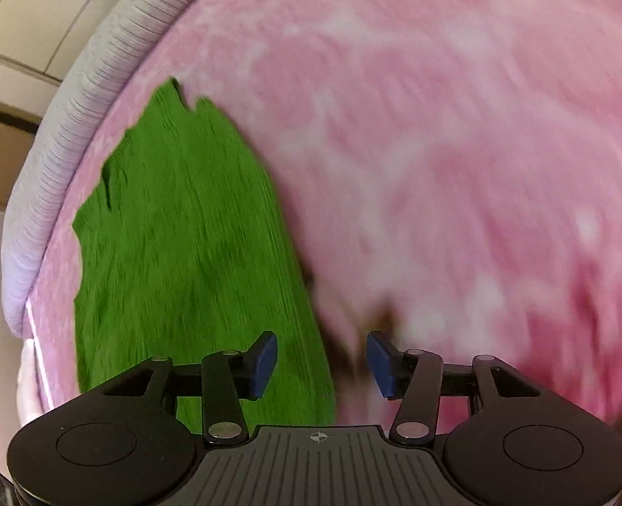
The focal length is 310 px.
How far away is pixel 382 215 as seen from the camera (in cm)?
15.1

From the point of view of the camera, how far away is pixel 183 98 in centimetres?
31.6

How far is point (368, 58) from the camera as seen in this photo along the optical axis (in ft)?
0.591

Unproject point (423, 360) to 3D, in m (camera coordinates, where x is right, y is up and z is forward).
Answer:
(0.033, -0.032, 0.088)

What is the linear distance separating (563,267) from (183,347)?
211 millimetres

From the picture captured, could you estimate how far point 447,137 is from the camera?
141 millimetres

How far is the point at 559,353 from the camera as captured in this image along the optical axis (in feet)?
0.316

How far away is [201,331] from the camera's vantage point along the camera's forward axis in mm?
183

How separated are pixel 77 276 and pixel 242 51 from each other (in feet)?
1.379

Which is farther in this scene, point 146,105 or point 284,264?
point 146,105

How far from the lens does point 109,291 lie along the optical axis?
0.298 metres

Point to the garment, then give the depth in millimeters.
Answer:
[183, 239], 235 millimeters

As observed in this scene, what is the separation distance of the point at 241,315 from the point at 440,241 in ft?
0.358

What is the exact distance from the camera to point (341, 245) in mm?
161

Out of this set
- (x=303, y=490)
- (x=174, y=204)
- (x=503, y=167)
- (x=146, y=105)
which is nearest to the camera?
(x=303, y=490)

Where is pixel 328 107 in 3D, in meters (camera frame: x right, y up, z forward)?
(0.011, 0.092, 0.188)

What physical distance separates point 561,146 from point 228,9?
418 millimetres

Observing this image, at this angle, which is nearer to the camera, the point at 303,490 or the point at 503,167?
the point at 303,490
